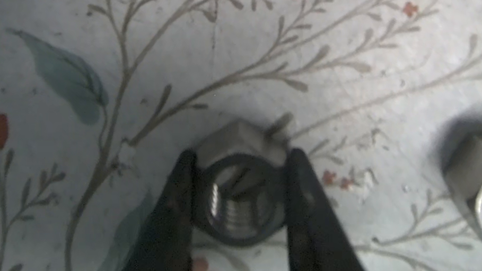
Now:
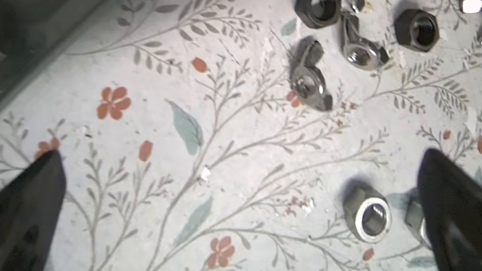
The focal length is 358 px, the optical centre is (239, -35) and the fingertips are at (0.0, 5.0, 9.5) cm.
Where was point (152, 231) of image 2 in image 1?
[50, 263]
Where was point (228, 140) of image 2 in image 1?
[159, 86]
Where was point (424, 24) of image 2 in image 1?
out of view
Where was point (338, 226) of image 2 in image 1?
[437, 214]
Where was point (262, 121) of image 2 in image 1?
[225, 37]
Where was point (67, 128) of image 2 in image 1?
out of view
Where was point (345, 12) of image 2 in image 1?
out of view
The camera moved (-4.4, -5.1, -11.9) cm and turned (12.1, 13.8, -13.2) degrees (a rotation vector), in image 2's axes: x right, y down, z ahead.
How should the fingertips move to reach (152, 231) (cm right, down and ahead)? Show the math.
Match in image 1: (50, 263)
Lens distortion: small
Without the rotation = (50, 263) rotated by (-12.1, -13.8, 13.2) degrees = (-274, 431)
Disparity in x = -274 - 152 = -426 px
Pixels from centre = -274 - 239 = -513 px
Depth = (focal length * move right - pixels from centre * move ahead) / disparity = (358 * (-4.4) - (-513) * (-11.9)) / (-426) = (-1575.2 - 6104.7) / (-426) = -7679.9 / (-426) = 18.0 cm
Right of the camera: about -4.4 cm
Down from the camera: about 12.5 cm
From the fingertips = (right, down, depth) - fingertips = (-4.4, 12.5, 18.0) - (0.0, 5.0, 9.5) = (-4.4, 7.5, 8.5) cm
If I closed now, would that point be between the fingertips? no
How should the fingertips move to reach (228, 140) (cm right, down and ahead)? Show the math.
Match in image 1: (159, 86)
Lens distortion: small
Without the rotation = (159, 86) rotated by (-12.1, -13.8, 13.2) degrees = (5, 158)
Disparity in x = 5 - 228 = -223 px
Pixels from centre = 5 - 239 = -234 px
Depth = (focal length * move right - pixels from centre * move ahead) / disparity = (358 * (-4.4) - (-234) * (-11.9)) / (-223) = (-1575.2 - 2784.6) / (-223) = -4359.8 / (-223) = 19.6 cm
Right of the camera: about -0.6 cm
Down from the camera: about 9.0 cm
From the fingertips = (right, down, depth) - fingertips = (-0.6, 9.0, 19.6) - (0.0, 5.0, 9.5) = (-0.6, 4.0, 10.1) cm
If I closed now, would that point be between the fingertips? no
